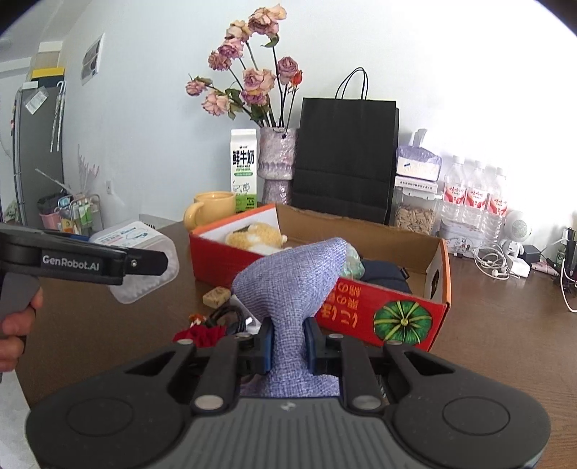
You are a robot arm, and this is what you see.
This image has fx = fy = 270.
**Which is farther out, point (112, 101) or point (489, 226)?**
Point (112, 101).

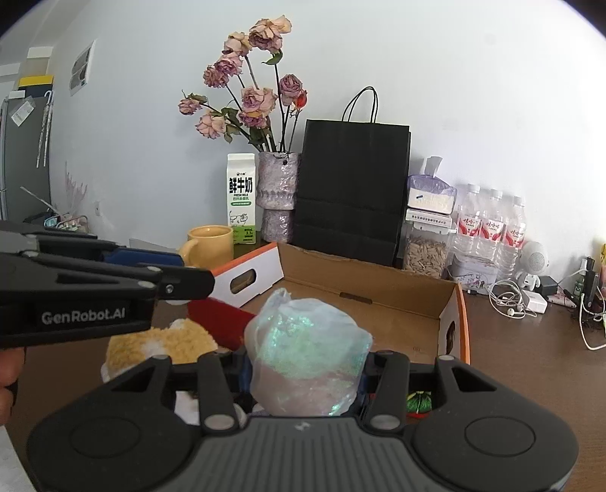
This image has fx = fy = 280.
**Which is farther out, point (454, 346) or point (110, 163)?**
Point (110, 163).

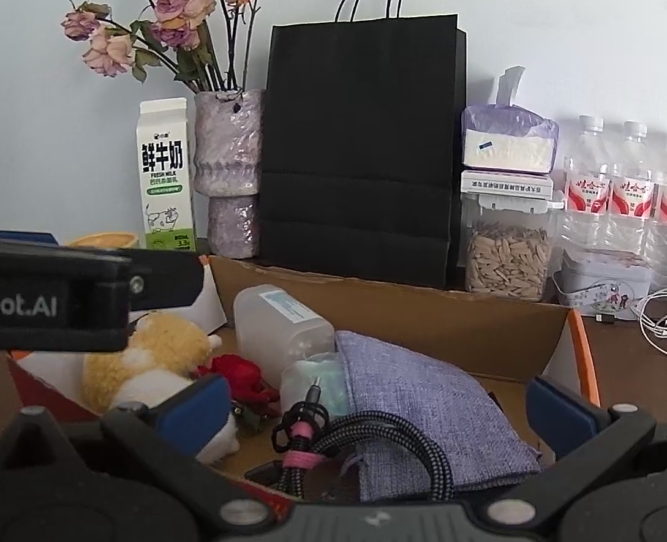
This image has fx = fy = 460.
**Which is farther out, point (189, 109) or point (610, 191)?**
Point (189, 109).

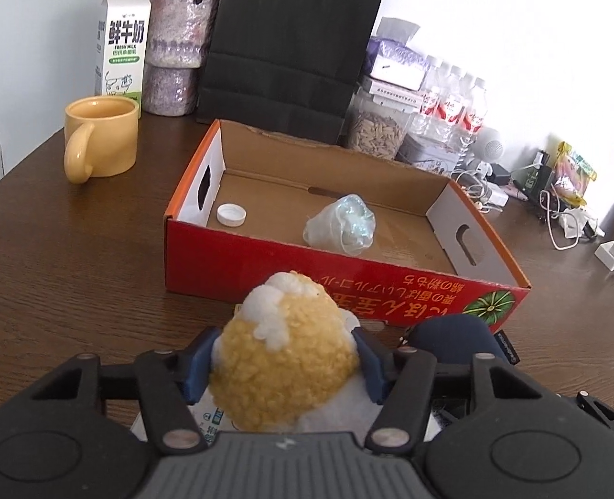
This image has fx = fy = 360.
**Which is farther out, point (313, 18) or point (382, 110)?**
Point (382, 110).

